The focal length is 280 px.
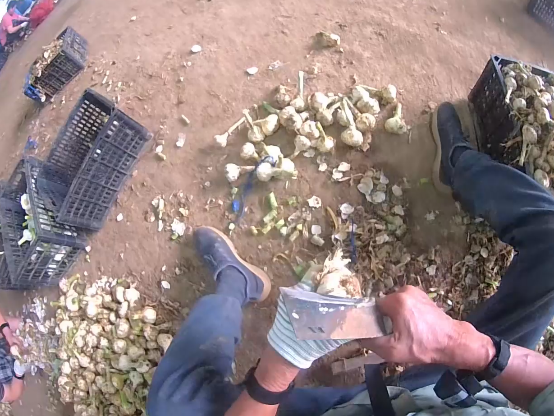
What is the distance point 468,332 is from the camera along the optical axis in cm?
23.3

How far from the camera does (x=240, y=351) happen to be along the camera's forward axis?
0.54 metres

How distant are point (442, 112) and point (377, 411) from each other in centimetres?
76.6

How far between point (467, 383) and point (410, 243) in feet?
1.60

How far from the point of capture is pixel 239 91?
0.91 metres

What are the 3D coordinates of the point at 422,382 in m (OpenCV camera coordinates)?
(0.251, 0.300, 0.359)

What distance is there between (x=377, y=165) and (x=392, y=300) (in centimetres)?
55.2

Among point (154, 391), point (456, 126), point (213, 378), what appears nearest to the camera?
point (154, 391)

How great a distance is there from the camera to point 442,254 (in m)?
0.65

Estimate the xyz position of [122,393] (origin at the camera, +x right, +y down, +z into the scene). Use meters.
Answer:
(-0.486, 0.570, 0.613)

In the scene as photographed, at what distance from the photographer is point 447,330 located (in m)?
0.24

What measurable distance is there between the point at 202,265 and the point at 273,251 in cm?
23.3

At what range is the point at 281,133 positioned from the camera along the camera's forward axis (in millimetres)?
832

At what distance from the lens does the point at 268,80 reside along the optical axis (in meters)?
0.90

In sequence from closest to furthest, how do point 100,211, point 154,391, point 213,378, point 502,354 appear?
point 502,354 → point 154,391 → point 213,378 → point 100,211

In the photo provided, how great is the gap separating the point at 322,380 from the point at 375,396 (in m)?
0.36

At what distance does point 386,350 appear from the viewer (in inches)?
9.49

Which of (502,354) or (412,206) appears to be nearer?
(502,354)

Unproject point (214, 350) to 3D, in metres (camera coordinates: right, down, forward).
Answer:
(-0.112, 0.251, 0.434)

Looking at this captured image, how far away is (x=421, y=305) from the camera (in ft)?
0.84

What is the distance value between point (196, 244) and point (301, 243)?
0.32 m

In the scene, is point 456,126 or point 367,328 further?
point 456,126
